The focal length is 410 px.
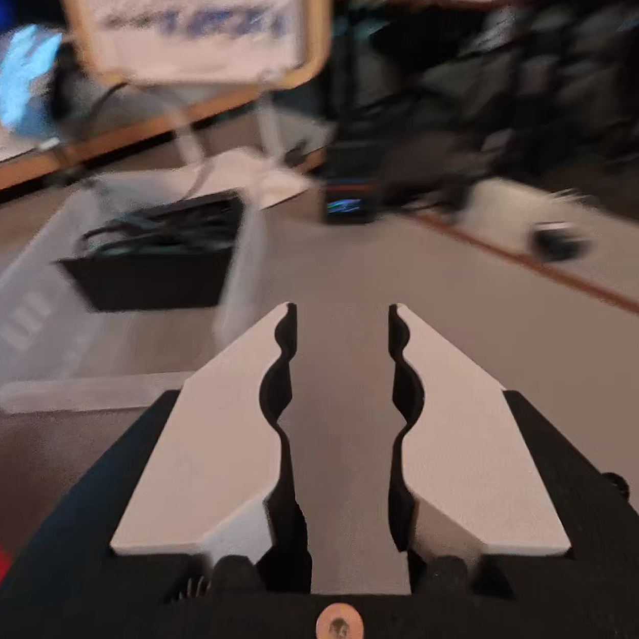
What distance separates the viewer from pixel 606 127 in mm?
2229

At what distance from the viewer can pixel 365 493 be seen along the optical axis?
0.32m

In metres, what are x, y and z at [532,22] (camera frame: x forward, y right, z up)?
(1.630, 0.842, 1.148)

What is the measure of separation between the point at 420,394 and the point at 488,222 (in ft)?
1.79

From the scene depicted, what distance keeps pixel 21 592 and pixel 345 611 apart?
0.05 m

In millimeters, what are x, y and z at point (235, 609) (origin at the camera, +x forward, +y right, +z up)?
(51, -10, -37)

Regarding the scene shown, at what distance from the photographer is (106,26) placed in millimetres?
591

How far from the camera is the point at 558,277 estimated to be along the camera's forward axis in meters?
0.47

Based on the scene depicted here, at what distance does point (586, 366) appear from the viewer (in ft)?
1.25

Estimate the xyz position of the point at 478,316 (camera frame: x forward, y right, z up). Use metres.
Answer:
(0.443, 0.177, 0.001)

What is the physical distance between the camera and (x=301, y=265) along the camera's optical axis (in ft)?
1.77

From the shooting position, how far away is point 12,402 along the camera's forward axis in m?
0.39

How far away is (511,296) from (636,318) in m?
0.13

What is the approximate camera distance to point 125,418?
39.4cm

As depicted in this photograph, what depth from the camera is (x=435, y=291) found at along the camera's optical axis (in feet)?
1.57
